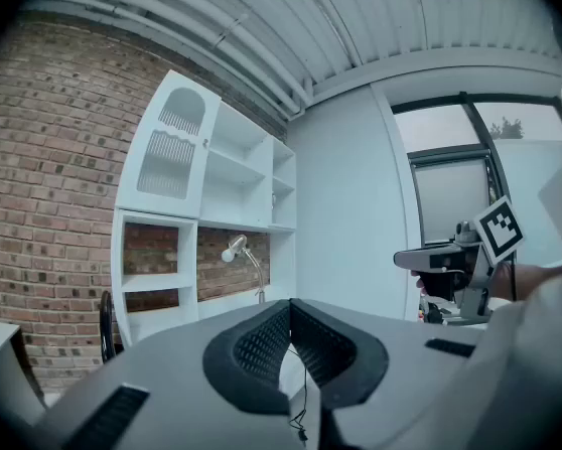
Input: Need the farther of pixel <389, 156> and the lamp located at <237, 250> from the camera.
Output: Pixel <389, 156>.
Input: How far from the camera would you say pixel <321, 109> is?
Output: 53.8 inches.
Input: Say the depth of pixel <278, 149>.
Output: 42.3 inches.
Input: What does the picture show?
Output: A wide-angle view past a dark gripper shows a white shelving unit with a lamp against a brick wall, with another device bearing a black-and-white square marker near a window on the right.
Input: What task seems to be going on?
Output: The task isn't clear, as the gripper doesn't plainly hold anything and just points toward a white shelving unit and lamp.
